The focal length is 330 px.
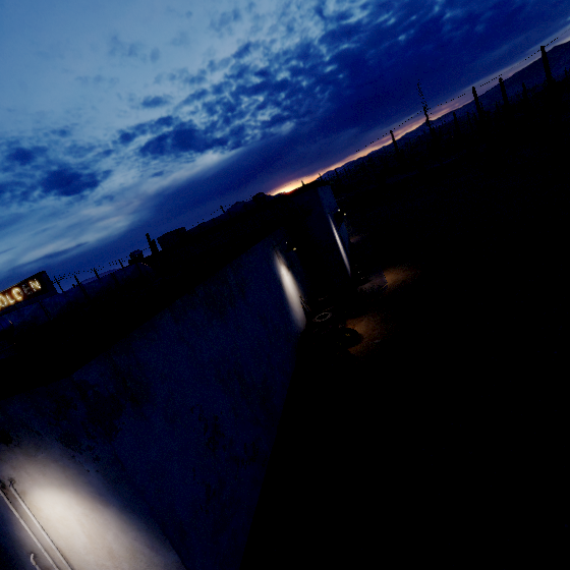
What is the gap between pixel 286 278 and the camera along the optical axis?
34.5 feet

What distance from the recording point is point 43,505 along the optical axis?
10.9 feet

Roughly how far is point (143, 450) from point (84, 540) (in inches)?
52.8

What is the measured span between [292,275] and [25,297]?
58.1 ft

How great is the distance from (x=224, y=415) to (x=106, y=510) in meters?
1.82

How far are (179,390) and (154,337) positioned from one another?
0.74 meters

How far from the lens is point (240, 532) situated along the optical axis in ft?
13.6

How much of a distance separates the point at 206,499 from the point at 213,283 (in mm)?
3246

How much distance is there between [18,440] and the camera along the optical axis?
309 cm

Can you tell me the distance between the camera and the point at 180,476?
353cm

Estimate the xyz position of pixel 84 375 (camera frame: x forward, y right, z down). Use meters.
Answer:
(2.87, -1.82, 0.83)

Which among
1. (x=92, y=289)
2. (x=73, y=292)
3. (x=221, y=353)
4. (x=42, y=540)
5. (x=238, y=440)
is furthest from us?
(x=92, y=289)

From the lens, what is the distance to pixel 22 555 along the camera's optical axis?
3691 mm

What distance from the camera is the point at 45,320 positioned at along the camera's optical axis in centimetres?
579

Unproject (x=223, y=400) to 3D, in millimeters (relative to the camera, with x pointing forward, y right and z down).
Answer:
(4808, -929, 1742)

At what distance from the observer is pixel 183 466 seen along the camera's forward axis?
3.62 meters

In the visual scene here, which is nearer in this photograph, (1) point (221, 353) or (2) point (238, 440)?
(2) point (238, 440)

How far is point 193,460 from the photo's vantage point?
3.80 metres

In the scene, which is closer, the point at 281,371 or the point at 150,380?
the point at 150,380

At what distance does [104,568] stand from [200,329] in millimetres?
2911

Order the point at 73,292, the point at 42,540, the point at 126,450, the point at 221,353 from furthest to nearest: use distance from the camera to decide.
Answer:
1. the point at 73,292
2. the point at 221,353
3. the point at 42,540
4. the point at 126,450

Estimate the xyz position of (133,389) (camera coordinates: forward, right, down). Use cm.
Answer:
(333, -159, 110)
